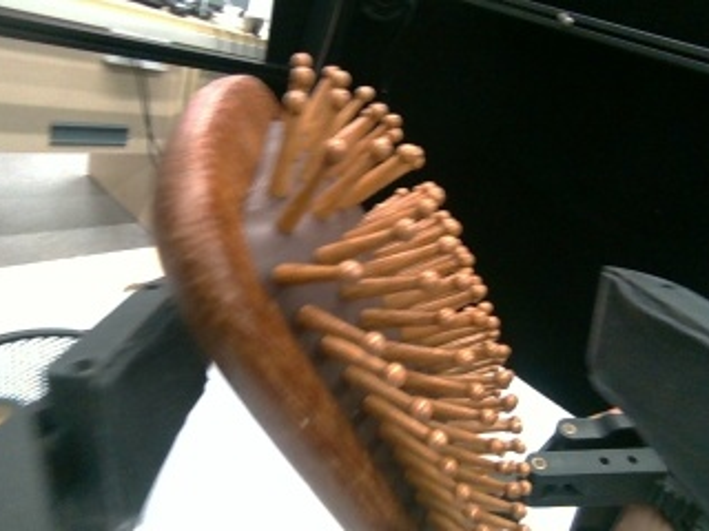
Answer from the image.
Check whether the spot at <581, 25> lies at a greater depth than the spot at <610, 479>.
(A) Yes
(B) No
A

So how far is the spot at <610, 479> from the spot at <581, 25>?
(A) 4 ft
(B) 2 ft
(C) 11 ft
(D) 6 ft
A

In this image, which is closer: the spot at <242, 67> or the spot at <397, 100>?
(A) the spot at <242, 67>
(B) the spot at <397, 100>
A

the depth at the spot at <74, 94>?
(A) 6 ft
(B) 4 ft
B

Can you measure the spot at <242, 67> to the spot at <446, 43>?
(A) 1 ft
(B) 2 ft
B

